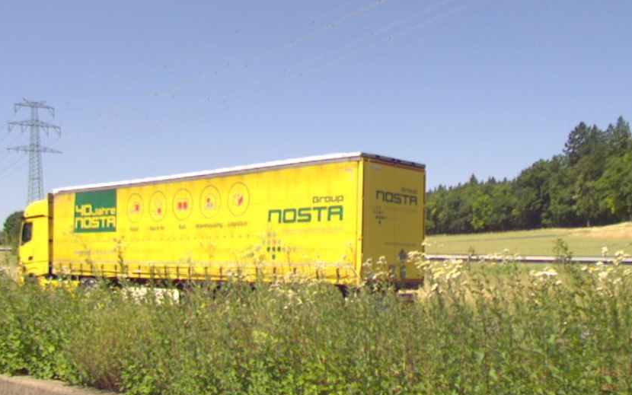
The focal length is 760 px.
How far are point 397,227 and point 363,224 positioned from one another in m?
0.97

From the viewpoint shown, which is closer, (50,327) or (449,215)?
(50,327)

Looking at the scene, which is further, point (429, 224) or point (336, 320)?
point (429, 224)

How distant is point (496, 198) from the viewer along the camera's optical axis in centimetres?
1757

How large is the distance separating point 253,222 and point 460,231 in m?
5.50

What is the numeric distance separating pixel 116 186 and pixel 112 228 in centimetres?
129

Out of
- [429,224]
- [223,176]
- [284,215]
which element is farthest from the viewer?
[223,176]

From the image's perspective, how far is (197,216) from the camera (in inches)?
822

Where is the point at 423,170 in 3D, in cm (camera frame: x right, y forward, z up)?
(224, 1581, 55)

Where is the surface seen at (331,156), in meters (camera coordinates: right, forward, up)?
(0.38, 17.66, 0.92)

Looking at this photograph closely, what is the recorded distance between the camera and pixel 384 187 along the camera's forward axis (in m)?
16.6

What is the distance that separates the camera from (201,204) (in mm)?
20794

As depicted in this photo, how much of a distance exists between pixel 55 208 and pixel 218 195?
876 centimetres

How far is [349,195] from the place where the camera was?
17285 mm

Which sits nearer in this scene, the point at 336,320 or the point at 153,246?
the point at 336,320

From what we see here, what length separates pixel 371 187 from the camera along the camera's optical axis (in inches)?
663

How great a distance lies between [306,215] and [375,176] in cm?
222

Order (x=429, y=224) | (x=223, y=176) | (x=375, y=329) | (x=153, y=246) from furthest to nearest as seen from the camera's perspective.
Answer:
1. (x=153, y=246)
2. (x=223, y=176)
3. (x=429, y=224)
4. (x=375, y=329)

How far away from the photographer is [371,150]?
55.3 ft

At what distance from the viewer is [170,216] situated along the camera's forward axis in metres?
21.6

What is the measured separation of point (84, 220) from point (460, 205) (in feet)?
46.2

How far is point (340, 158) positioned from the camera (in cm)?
1747

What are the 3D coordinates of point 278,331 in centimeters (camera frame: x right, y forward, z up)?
(-21, 432, -75)
